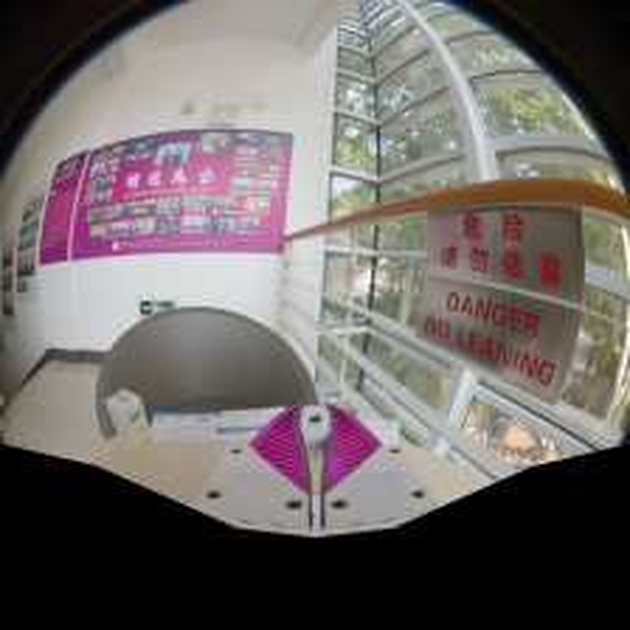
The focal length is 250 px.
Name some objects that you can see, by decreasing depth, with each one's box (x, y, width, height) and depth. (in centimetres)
- green exit sign: [141, 301, 33, 14]; 178.5 cm
- purple poster: [73, 129, 219, 130]; 169.0 cm
- gray chair: [96, 307, 222, 132]; 88.0 cm
- white medicine box: [107, 391, 45, 59]; 22.9 cm

